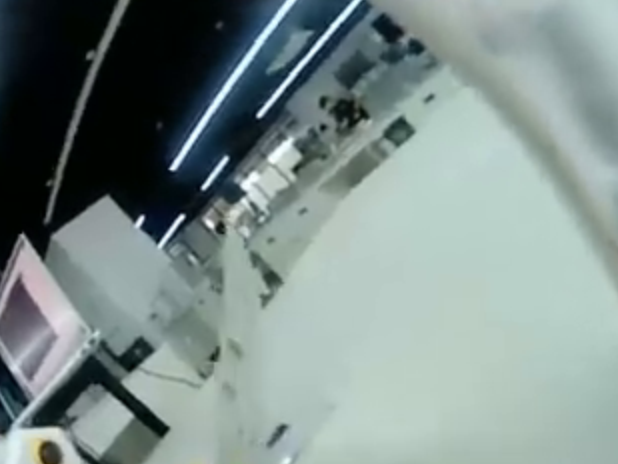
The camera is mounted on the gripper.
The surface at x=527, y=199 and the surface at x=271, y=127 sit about 477.8 cm from each other.
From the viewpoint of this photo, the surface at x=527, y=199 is 29.2 cm away.
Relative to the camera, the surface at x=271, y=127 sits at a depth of 487.6 cm.
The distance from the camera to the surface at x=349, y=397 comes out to 27.0 cm.
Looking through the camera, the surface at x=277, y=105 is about 479.4 cm away.
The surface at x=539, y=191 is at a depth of 28.5 cm.
